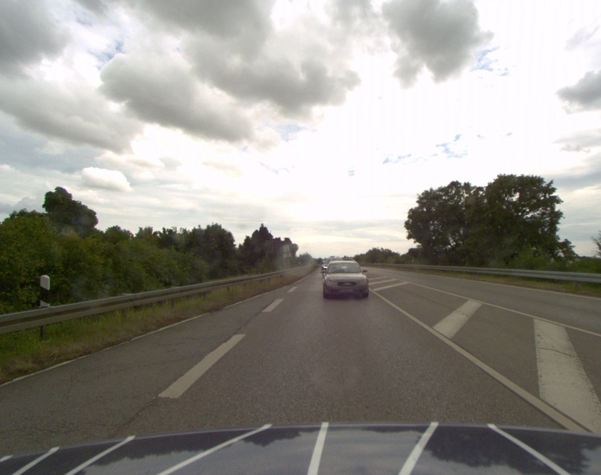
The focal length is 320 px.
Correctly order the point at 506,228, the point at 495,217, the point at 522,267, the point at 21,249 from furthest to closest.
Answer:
the point at 495,217 > the point at 506,228 > the point at 522,267 > the point at 21,249

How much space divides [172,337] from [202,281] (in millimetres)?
27189

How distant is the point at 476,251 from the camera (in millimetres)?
26450

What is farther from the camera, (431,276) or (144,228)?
(144,228)

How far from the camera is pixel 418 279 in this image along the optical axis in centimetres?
2146

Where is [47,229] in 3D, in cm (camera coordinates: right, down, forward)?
(-1316, -32, 1819)

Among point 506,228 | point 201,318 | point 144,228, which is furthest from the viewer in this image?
point 144,228

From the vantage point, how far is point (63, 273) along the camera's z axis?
16.7m

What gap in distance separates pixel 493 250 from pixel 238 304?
75.0 feet

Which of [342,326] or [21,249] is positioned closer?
[342,326]

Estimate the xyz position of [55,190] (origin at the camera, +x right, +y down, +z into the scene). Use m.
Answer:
(-17.59, -3.31, 25.30)

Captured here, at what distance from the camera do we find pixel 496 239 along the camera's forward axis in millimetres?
25773

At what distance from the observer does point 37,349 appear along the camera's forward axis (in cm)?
598

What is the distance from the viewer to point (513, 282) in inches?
615

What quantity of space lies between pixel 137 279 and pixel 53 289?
6.86 meters

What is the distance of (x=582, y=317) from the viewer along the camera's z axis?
7431mm

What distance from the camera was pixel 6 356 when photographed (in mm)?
5550

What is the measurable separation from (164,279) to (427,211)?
29.0 meters

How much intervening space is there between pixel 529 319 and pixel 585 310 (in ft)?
7.87

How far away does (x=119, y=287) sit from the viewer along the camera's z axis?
20768 mm

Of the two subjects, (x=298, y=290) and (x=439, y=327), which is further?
(x=298, y=290)

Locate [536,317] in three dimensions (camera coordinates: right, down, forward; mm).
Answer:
(6049, 2037, 7645)

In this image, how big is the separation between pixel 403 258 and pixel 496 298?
44300 millimetres
